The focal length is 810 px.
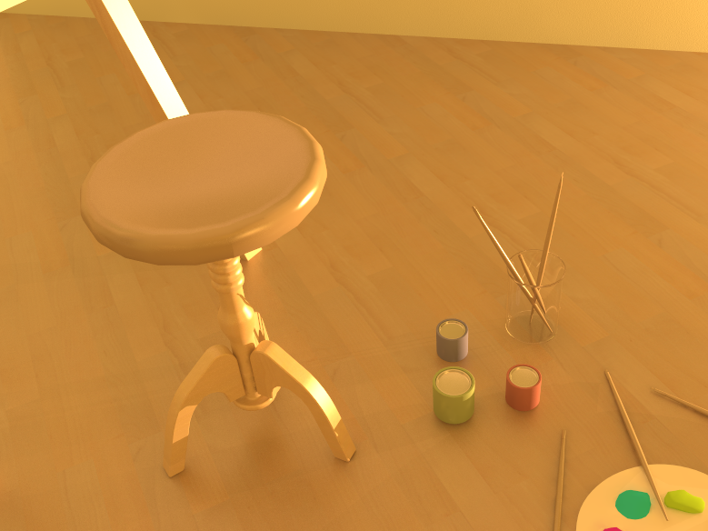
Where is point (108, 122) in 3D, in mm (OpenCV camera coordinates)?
(-745, -435, 2423)

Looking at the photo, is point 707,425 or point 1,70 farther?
point 1,70

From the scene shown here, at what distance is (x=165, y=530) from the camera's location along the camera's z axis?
4.28 ft

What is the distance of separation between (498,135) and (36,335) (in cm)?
127

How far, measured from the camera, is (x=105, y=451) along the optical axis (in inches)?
56.7

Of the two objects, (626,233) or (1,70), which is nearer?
(626,233)

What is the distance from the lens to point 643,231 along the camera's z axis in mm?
1807

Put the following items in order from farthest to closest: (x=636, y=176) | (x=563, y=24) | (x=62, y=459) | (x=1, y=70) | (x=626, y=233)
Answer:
(x=1, y=70) → (x=563, y=24) → (x=636, y=176) → (x=626, y=233) → (x=62, y=459)

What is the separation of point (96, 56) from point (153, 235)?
6.73 ft

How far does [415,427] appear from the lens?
1.43 m

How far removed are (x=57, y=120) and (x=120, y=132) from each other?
25 cm

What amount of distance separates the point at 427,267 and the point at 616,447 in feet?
1.89

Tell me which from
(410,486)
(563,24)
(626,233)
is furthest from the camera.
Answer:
(563,24)

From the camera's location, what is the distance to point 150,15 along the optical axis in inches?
119

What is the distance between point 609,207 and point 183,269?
993mm

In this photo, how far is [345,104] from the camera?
7.82ft

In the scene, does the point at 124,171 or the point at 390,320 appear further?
the point at 390,320

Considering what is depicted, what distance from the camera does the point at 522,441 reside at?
1390 millimetres

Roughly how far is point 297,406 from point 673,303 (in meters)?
0.77

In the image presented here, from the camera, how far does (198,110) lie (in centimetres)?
243

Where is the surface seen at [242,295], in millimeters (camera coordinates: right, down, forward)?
(-176, 46, 1264)

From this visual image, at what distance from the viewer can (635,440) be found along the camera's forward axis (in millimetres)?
1358

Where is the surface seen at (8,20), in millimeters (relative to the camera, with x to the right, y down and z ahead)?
(-1378, -977, 3170)
